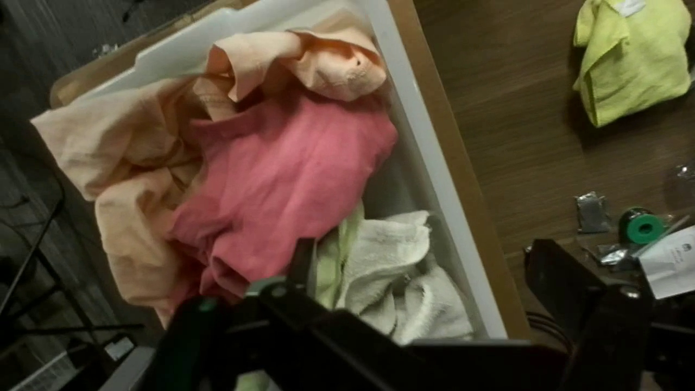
1. depth from camera for the clothes at (294,179)
28.5 centimeters
2. distance camera the point at (18,72)
151.5 centimeters
3. Is the point at (422,56) farther from the camera than the point at (537,93), or is it the other way around?
the point at (537,93)
4. Looking from the camera, how much further away is the point at (2,23) than the point at (266,62)?
121.2 centimeters
